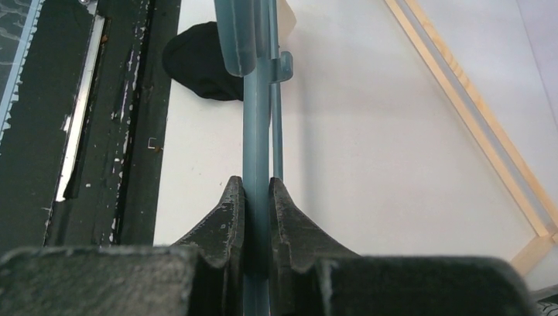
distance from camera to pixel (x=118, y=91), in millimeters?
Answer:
roughly 373 millimeters
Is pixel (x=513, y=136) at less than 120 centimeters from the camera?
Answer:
yep
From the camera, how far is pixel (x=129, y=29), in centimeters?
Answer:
roughly 40.1 centimeters
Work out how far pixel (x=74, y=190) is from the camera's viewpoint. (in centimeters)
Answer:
roughly 32.7 centimeters
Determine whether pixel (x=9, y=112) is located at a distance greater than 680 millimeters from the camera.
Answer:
nope
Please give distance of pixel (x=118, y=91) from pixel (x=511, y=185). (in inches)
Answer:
roughly 23.3 inches
